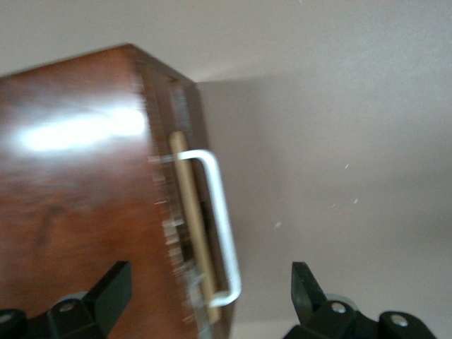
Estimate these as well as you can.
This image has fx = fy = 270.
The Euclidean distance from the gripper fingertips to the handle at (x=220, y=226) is 127 millimetres.
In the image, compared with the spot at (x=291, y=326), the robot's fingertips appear higher.
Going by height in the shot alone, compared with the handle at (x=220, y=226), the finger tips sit lower.
